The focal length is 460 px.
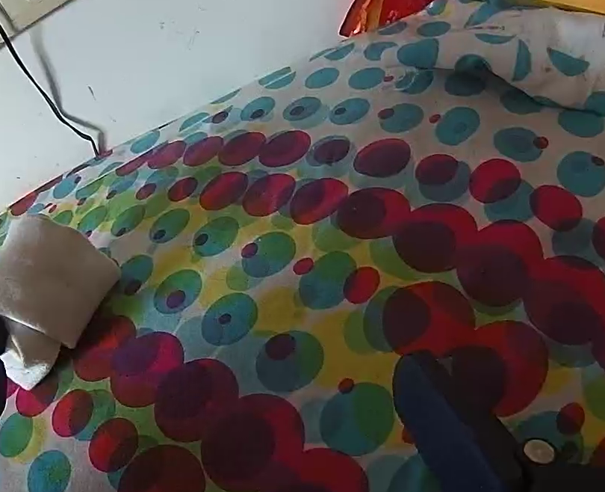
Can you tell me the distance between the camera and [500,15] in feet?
0.703

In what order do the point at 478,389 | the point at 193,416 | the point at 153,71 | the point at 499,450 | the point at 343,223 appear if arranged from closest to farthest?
the point at 499,450 → the point at 478,389 → the point at 193,416 → the point at 343,223 → the point at 153,71

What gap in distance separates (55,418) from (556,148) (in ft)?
0.814

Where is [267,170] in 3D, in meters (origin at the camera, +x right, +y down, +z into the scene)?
(-0.018, -0.040, 0.240)

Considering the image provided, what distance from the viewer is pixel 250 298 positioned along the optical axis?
185 millimetres

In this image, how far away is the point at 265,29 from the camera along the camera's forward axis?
0.983 ft

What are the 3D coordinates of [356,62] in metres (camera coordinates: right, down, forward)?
(0.040, -0.118, 0.286)

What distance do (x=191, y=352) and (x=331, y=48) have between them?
0.231 metres

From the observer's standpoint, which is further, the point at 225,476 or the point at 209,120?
the point at 209,120

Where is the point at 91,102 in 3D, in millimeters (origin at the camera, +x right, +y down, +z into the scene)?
(-150, -105, 296)

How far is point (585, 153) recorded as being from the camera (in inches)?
6.73

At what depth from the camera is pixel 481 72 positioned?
0.751 feet

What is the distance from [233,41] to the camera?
299 mm

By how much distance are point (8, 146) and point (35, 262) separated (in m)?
0.183

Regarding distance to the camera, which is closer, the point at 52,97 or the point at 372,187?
the point at 372,187

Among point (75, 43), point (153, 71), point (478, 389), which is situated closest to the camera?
point (478, 389)

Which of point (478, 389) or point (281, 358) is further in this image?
point (281, 358)

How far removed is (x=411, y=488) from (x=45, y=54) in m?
0.324

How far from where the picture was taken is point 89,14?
255mm

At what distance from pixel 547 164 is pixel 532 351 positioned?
8.7cm

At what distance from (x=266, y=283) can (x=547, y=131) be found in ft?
0.477

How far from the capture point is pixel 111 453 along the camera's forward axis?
15.2cm

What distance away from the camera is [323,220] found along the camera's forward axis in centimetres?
20.0
